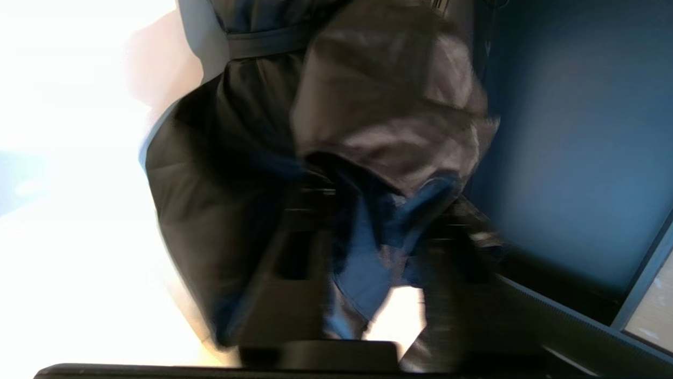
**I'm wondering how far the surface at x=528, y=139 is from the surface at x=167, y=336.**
45 centimetres

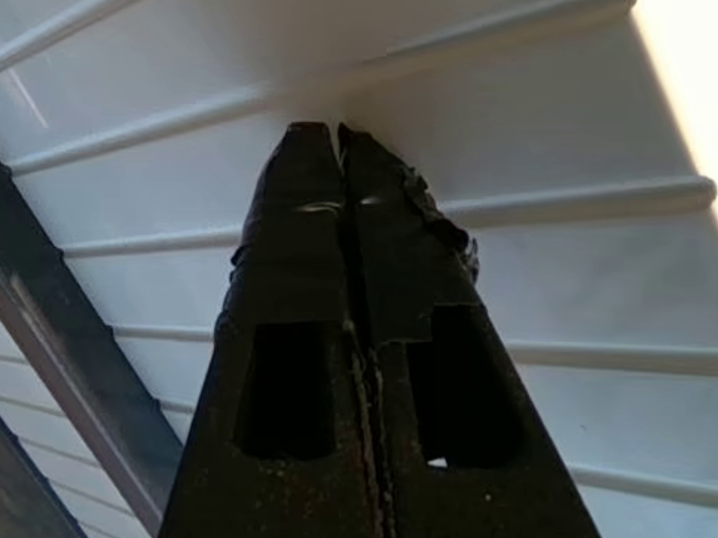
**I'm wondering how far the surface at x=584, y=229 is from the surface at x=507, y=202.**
1 centimetre

